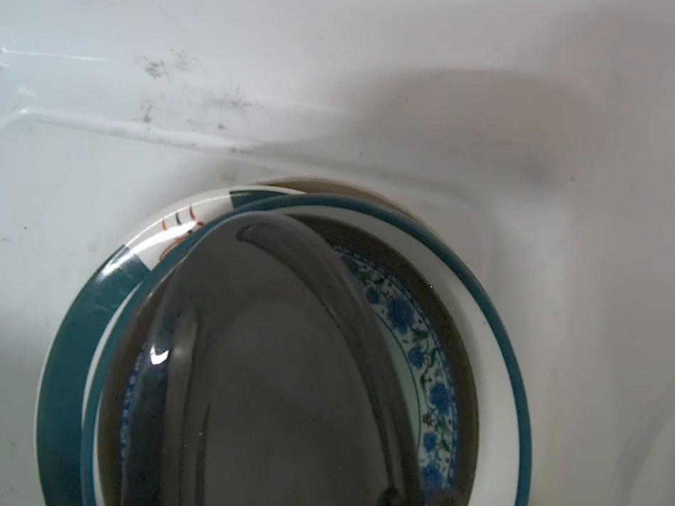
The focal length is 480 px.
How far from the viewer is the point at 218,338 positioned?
0.486ft

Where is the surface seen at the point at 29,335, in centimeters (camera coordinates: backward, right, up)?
(-28.7, -16.3, -4.1)

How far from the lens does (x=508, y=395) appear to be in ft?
0.584

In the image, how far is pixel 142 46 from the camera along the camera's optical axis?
0.872 ft

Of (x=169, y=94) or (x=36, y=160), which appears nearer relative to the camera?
(x=169, y=94)

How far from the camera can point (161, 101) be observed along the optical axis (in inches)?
11.10

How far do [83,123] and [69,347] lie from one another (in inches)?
5.15

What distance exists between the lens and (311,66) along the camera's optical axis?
0.233 m

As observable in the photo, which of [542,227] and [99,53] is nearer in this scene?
[542,227]

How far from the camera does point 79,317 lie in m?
0.233

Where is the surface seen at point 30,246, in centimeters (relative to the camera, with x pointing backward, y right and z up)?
(-29.7, -16.8, 0.4)

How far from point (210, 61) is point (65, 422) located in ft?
0.558

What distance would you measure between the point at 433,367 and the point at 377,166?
9.5 cm

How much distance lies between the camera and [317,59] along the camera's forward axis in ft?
0.755

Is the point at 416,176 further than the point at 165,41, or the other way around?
the point at 165,41

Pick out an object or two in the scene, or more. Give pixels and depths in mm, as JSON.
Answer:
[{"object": "blue floral plate", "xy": [431, 380], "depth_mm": 184}, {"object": "stacked teal-rimmed plates", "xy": [63, 410], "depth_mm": 230}]

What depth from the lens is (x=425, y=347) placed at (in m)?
0.185

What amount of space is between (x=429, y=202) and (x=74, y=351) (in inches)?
6.72
